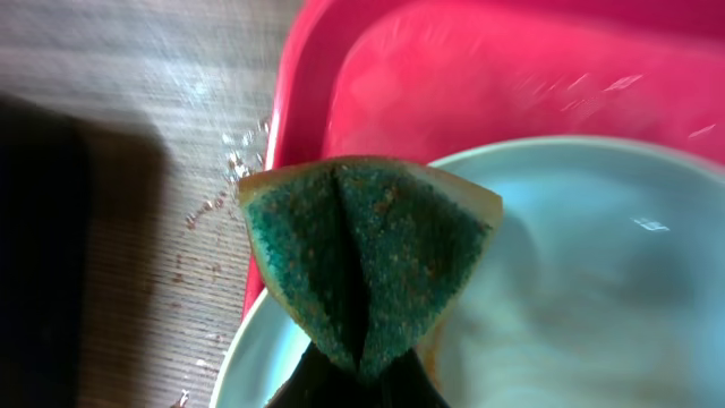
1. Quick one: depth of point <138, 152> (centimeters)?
Approx. 12.1 centimeters
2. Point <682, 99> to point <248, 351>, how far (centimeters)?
Approx. 15.2 centimeters
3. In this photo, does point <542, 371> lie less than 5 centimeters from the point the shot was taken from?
No
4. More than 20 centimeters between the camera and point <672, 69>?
No
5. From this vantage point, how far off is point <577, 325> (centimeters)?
Approx. 11.5 centimeters
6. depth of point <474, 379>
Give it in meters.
Approx. 0.117 meters
